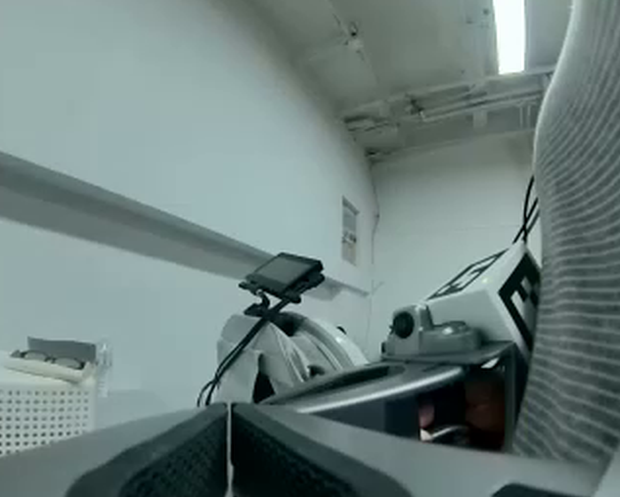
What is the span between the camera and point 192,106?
1.172 m

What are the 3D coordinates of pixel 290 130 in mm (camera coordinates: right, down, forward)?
(-110, -809, 1956)

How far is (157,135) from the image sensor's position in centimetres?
99.1

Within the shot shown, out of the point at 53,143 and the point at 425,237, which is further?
the point at 425,237

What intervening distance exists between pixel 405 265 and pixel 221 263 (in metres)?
2.240

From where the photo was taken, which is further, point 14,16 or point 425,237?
point 425,237

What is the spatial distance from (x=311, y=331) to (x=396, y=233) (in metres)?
3.059

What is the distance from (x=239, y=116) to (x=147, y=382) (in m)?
1.394

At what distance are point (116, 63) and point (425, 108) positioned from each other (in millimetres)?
2635

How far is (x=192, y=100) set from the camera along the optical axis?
1175mm

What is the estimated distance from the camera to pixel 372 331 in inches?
120.78

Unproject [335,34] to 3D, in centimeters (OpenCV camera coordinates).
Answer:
(27.0, -161.7, 202.2)

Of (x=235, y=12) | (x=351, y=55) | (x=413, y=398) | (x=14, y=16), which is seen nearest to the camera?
(x=413, y=398)

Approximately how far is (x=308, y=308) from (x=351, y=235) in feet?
2.855

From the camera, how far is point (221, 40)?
1399 millimetres

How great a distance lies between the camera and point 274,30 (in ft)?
6.373

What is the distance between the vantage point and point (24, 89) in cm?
53.0

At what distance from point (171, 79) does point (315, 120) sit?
145.7 cm

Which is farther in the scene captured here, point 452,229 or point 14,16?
point 452,229

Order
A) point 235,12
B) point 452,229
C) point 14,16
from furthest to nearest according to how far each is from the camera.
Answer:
point 452,229, point 235,12, point 14,16

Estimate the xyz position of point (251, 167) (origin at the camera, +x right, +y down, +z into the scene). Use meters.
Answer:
(-0.301, -0.438, 1.526)

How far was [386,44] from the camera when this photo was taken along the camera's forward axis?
2.205 meters

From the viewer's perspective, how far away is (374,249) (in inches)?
132.63
